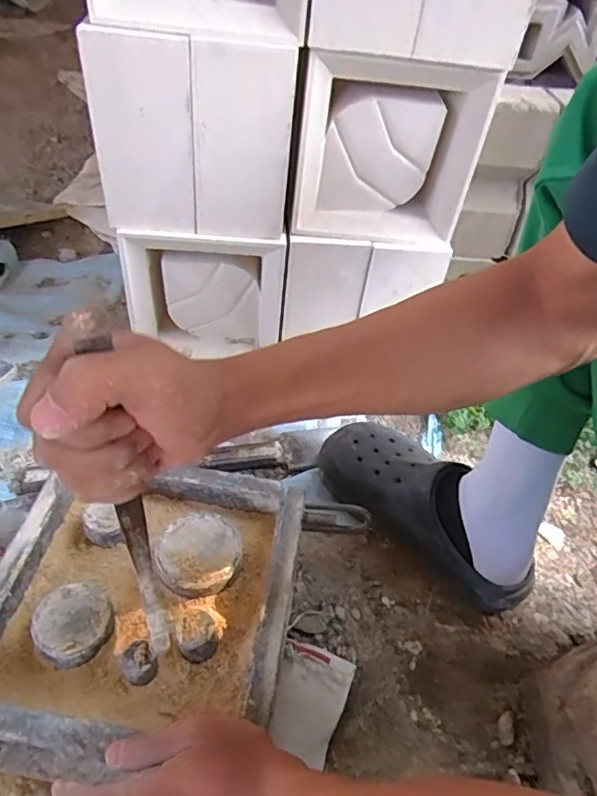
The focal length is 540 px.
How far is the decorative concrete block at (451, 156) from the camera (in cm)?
60.7
